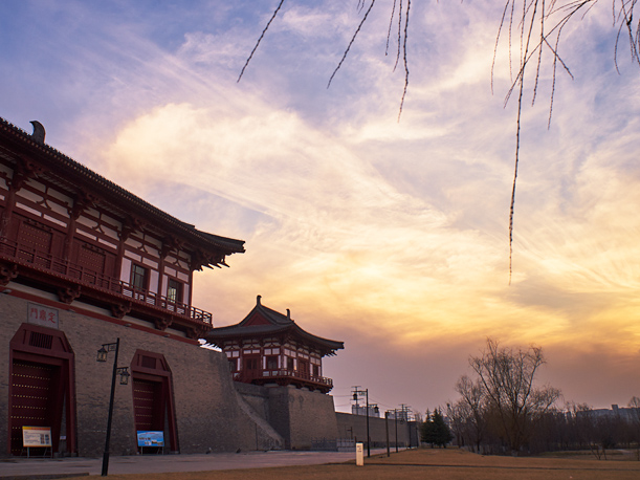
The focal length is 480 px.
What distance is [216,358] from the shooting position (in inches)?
960

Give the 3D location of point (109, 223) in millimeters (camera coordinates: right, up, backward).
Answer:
(-8243, 657, -18353)

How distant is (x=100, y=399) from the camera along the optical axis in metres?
16.5

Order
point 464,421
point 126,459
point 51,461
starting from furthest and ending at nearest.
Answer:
point 464,421
point 126,459
point 51,461

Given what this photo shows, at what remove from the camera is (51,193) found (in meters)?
15.9

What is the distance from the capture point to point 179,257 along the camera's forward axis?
22.2 metres

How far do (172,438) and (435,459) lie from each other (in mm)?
10721

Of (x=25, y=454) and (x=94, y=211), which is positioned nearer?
(x=25, y=454)

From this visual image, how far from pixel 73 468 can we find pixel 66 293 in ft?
22.1

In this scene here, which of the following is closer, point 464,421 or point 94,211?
point 94,211

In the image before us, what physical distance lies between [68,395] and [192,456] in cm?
561

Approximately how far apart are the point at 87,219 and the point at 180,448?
33.4 feet

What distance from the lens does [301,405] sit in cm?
3544

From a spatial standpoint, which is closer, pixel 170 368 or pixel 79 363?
pixel 79 363

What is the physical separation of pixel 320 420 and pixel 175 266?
70.4 feet

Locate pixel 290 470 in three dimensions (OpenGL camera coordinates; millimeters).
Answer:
(-746, -5595, -12081)

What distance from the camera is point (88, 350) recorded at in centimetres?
1640

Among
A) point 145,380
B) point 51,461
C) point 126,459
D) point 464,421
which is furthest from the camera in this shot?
point 464,421

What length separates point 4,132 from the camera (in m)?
13.0

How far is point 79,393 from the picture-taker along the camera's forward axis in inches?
624

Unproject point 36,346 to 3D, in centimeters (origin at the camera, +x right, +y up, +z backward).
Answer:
(-877, -325, -1464)

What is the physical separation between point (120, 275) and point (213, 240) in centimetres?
528

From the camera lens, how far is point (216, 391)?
23.6 m
